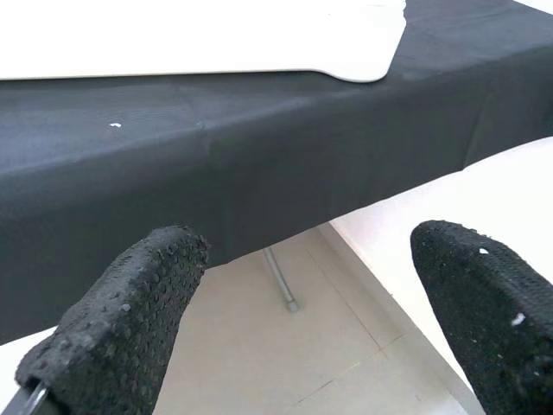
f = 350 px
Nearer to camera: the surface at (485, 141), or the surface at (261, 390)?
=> surface at (485, 141)
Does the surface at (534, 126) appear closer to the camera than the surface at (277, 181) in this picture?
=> No.
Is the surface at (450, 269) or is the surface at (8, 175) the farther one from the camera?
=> surface at (8, 175)
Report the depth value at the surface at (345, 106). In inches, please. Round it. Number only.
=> 9
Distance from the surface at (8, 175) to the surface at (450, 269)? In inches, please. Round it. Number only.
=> 7
